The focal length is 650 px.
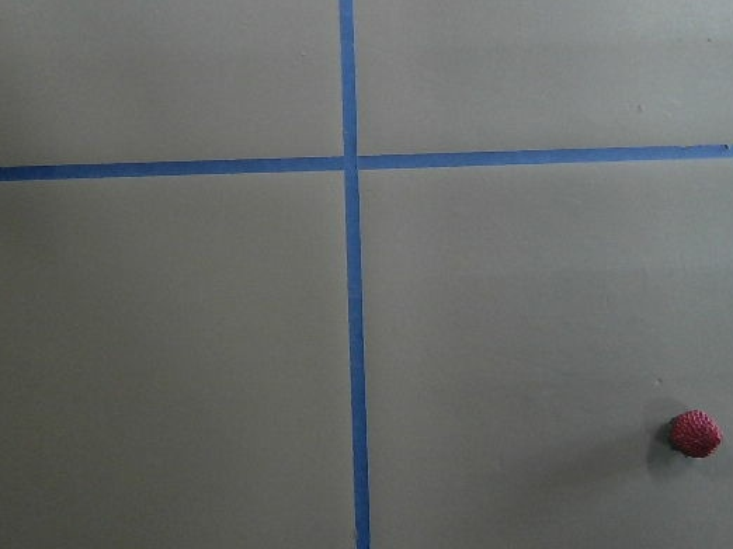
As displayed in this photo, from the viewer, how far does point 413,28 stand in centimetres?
46.0

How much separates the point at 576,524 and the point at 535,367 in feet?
0.354

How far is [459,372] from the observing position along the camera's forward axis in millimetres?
442

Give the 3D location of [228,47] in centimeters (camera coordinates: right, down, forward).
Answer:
(-9.7, -16.0, 46.2)

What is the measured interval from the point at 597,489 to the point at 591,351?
0.302ft

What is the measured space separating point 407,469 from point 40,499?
0.805 feet

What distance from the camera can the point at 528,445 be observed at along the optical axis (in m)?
0.437

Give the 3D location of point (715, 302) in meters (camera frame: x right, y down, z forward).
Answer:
(0.241, 0.019, 0.442)

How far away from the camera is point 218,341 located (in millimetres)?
447

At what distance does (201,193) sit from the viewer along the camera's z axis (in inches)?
17.91

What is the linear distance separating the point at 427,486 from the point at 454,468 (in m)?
0.022

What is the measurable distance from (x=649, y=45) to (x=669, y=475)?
300 millimetres

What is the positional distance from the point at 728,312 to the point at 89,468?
44.6 cm

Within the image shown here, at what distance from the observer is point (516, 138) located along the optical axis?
45.3 cm

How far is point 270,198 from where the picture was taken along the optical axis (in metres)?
0.453

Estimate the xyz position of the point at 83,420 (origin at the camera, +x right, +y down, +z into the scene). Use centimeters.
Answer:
(-18.9, 9.8, 44.6)

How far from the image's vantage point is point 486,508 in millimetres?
435

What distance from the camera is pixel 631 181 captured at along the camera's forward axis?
0.449 metres
